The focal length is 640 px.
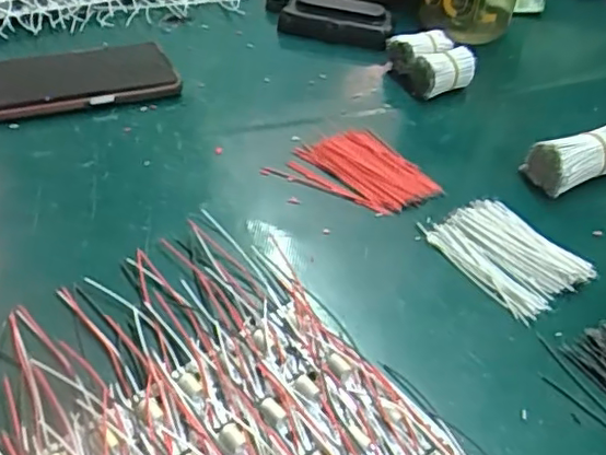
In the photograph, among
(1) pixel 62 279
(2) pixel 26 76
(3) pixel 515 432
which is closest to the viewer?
(3) pixel 515 432

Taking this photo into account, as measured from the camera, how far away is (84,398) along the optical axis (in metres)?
0.301

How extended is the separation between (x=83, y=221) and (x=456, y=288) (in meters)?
0.231

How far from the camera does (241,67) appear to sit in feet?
1.801

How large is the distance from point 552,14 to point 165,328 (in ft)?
1.752

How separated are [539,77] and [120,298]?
1.369ft

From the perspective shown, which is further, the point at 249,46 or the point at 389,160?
the point at 249,46

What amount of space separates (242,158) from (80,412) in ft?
0.716

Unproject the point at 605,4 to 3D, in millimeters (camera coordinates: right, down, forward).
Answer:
(320, -235, 679)

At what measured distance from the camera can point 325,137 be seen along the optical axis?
472 mm

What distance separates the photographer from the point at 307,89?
53.1cm

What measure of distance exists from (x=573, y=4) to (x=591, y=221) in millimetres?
343

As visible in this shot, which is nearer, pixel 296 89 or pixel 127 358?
pixel 127 358

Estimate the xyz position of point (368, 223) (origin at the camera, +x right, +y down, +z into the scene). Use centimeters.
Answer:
(4.3, -0.3, 42.1)

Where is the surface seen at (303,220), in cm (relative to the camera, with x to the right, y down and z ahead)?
(0.0, -0.5, 41.5)

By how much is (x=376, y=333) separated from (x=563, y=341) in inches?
4.13

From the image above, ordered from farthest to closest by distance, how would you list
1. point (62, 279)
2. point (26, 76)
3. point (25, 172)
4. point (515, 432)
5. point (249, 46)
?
point (249, 46) > point (26, 76) > point (25, 172) > point (62, 279) > point (515, 432)

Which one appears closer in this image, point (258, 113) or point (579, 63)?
point (258, 113)

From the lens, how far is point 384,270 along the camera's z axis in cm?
38.9

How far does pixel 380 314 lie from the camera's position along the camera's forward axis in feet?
1.193

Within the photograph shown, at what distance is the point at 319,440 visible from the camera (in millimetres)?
302

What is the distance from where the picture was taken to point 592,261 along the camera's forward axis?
0.403 m

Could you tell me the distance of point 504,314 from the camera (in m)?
0.372
